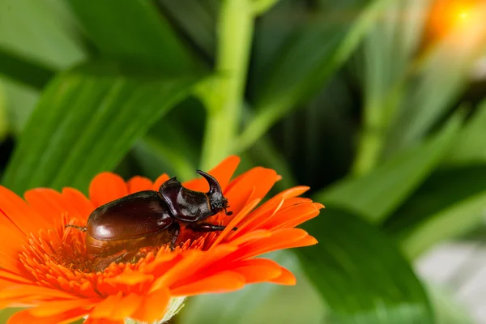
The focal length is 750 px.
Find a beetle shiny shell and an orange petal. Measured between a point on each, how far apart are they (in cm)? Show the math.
Beetle shiny shell: at (151, 219), depth ≈ 17.8 cm
Orange petal: at (274, 243), depth ≈ 15.7 cm
Difference across the image ≈ 2.9 cm
Depth difference = 17.8 − 15.7 = 2.1 cm
Total distance = √(difference across the image² + depth difference²) = √(2.9² + 2.1²) = 3.6 cm
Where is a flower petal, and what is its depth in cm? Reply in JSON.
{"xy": [211, 284], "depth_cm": 14.7}
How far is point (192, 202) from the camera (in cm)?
18.3
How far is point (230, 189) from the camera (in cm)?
18.7
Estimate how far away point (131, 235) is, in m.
0.175
